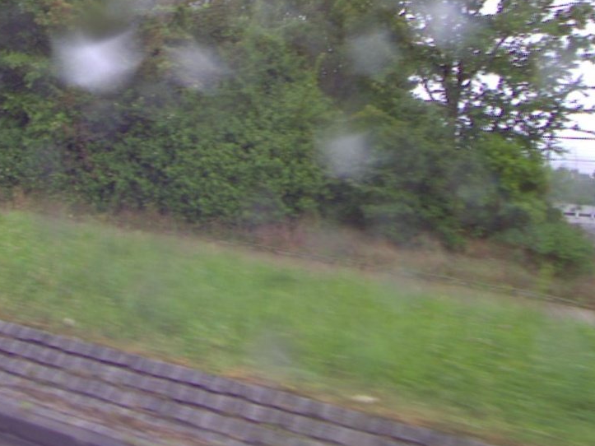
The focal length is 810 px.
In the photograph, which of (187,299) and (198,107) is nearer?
(187,299)

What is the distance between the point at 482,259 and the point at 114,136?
22.2 ft

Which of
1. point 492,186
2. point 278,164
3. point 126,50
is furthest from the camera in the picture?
point 126,50

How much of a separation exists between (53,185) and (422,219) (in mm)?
6596

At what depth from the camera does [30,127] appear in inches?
593

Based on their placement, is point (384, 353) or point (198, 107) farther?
point (198, 107)

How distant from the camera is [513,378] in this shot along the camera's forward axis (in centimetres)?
546

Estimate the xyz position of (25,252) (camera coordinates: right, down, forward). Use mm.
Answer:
(-2487, 268, 7192)

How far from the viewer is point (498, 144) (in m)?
15.3

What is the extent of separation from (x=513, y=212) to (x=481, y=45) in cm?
312

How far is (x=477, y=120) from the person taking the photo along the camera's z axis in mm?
16310

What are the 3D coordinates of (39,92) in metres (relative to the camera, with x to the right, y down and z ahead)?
(-5.08, -2.49, 15.44)

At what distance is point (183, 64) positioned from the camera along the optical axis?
14.9 metres

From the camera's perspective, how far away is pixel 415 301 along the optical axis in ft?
24.1

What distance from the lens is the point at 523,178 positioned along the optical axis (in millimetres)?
15187

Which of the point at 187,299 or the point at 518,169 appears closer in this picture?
the point at 187,299

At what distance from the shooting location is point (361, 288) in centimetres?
777

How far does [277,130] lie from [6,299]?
30.8 ft

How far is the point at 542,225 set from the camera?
15.1m

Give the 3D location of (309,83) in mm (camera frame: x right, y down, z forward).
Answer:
(179, -2333, 14363)

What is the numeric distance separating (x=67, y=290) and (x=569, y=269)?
10145mm

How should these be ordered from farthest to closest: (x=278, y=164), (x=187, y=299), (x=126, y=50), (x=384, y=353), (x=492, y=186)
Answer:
(x=126, y=50) → (x=492, y=186) → (x=278, y=164) → (x=187, y=299) → (x=384, y=353)

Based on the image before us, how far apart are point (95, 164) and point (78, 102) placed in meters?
1.29
